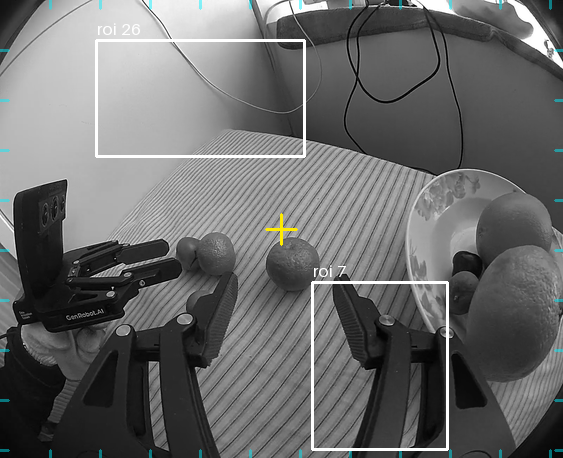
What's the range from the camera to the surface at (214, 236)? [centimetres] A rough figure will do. 18 cm
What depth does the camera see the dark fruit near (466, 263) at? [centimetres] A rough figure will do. 11 cm
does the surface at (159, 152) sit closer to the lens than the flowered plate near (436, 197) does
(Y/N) N
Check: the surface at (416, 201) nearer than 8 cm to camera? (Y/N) N
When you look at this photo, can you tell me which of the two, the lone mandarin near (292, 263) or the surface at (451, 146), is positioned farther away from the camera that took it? the surface at (451, 146)
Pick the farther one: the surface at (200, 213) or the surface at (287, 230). the surface at (200, 213)
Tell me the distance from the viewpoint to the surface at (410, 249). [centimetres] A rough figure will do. 12 cm
